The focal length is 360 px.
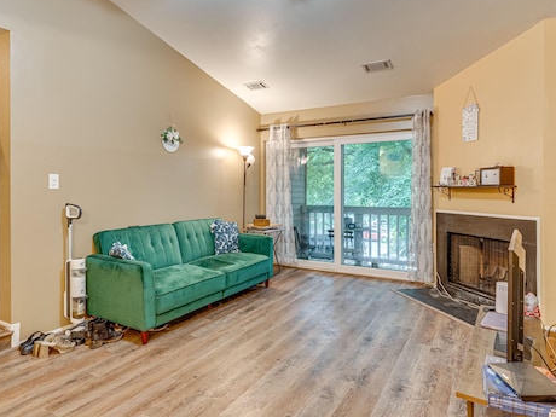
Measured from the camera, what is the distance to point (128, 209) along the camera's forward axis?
3.74 m

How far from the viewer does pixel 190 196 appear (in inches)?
181

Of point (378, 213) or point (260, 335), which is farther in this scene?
point (378, 213)

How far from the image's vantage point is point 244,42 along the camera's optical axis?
3.93 meters

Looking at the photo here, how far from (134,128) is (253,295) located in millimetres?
2377

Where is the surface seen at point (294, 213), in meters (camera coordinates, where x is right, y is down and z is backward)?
(0.25, 0.07, -5.80)

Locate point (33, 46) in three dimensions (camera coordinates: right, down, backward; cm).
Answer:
(-203, -134, -280)

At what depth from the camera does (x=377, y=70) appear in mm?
4297

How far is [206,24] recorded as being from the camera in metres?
3.64

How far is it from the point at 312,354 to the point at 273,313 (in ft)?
3.15

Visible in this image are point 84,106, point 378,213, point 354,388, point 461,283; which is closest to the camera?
point 354,388

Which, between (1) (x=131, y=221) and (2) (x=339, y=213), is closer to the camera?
(1) (x=131, y=221)

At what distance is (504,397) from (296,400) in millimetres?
1098

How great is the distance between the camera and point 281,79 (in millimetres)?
4738

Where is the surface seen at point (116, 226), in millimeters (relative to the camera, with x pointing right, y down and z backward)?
(-1668, 184, -3615)

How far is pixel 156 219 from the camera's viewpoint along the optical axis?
161 inches

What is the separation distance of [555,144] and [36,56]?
15.0ft

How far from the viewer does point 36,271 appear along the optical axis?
2928 mm

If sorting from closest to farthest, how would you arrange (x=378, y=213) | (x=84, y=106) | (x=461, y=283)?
(x=84, y=106) → (x=461, y=283) → (x=378, y=213)

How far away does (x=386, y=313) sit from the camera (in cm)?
384

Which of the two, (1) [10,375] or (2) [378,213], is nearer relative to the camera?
(1) [10,375]

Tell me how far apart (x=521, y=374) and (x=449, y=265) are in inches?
108

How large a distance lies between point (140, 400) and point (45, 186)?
1931mm
